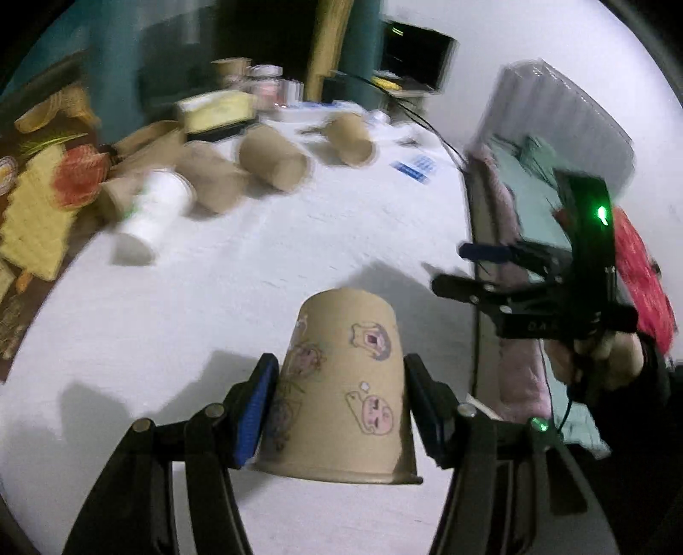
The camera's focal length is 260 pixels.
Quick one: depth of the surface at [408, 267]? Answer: 274mm
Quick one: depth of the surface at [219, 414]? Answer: 69mm
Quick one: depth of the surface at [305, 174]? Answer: 319mm
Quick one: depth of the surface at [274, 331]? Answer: 213mm
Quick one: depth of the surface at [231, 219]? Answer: 280mm
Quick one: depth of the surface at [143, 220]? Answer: 197mm
